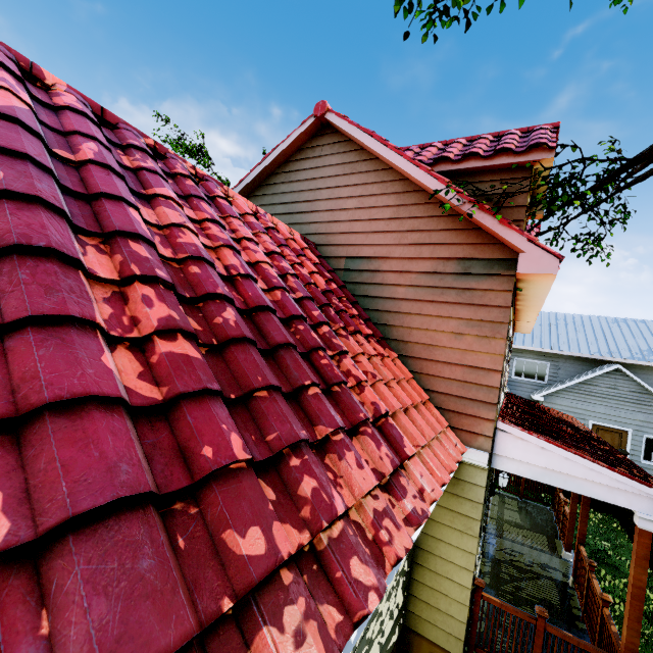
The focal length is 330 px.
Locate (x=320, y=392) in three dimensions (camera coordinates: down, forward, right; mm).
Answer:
(559, 2775, -48)

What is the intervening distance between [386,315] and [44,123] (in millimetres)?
4963

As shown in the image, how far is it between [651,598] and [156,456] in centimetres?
1174

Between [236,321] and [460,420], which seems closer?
[236,321]

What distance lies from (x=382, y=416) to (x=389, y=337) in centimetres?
266

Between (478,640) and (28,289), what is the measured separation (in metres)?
6.86

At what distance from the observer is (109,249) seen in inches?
81.4

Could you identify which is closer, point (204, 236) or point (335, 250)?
point (204, 236)

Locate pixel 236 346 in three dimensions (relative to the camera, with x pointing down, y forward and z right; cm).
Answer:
(14, 230, -64)

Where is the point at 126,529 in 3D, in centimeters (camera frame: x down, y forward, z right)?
(68, 109, -67)

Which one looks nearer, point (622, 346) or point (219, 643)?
point (219, 643)

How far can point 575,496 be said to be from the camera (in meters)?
7.89

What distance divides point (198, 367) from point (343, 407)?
4.96 feet

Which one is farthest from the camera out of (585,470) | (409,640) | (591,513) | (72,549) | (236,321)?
(591,513)

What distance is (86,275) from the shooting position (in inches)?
71.1

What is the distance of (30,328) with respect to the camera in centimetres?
133

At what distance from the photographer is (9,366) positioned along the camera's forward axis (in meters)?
1.23

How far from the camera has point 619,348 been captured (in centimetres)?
1988

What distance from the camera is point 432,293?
5629 millimetres

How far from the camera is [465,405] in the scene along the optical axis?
16.9ft

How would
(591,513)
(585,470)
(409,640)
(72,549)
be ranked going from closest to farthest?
1. (72,549)
2. (585,470)
3. (409,640)
4. (591,513)

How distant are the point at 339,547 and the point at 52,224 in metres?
2.32

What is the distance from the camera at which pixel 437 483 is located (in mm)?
3463
